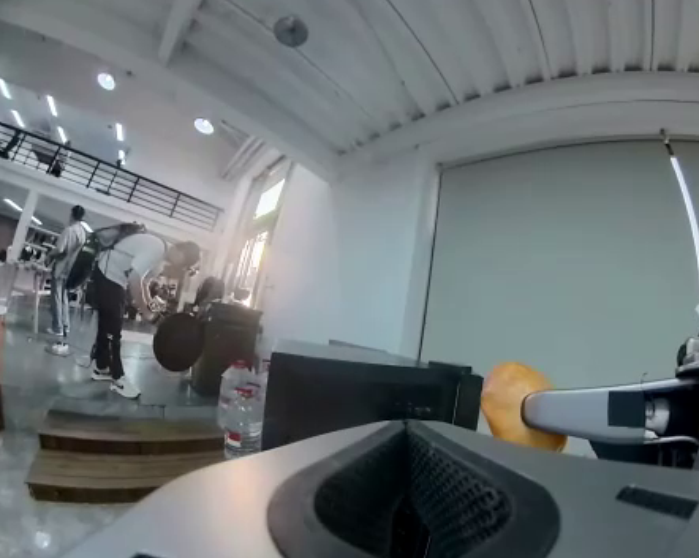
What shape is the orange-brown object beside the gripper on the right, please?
It is a rounded, roughly oval shape.
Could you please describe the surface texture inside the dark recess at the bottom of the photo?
It has a dimpled, grid-like texture of small repeated marks.
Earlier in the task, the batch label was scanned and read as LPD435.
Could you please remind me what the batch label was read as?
It was LPD435.
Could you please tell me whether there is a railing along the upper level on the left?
Yes, a dark railing runs along the upper level.
When you look at this picture and think about how far things are from the camera, which would you say is nearer, pixel [479, 264] or pixel [391, 229]?
Pixel [479, 264]
How much distance separates the camera from the potato seen at [514, 400] (meters)?
0.14 metres
So how far away from us is pixel [212, 313] in this picture (meters)?
2.21 metres
